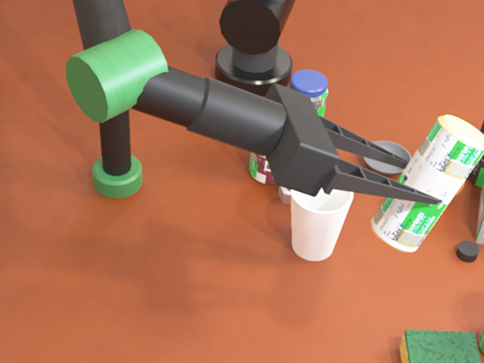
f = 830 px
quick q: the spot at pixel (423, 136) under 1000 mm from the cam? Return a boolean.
false

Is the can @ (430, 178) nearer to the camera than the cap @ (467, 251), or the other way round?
can

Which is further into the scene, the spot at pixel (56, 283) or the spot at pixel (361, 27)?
spot at pixel (361, 27)

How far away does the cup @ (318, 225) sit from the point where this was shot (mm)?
1154

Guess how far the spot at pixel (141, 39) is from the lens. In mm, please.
680

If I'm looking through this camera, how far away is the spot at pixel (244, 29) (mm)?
1417

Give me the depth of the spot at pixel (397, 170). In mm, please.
1369

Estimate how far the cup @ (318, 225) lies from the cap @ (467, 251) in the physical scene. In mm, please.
244

